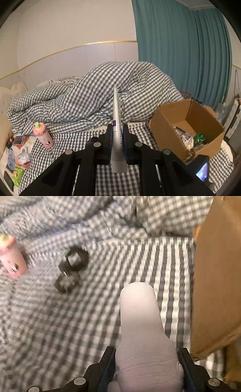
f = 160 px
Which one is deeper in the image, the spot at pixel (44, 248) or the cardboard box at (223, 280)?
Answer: the spot at pixel (44, 248)
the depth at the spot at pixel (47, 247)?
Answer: about 0.508 meters
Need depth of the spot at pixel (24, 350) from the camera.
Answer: about 0.252 meters
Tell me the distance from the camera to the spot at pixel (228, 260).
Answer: about 0.113 meters
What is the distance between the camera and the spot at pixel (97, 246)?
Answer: about 0.451 meters
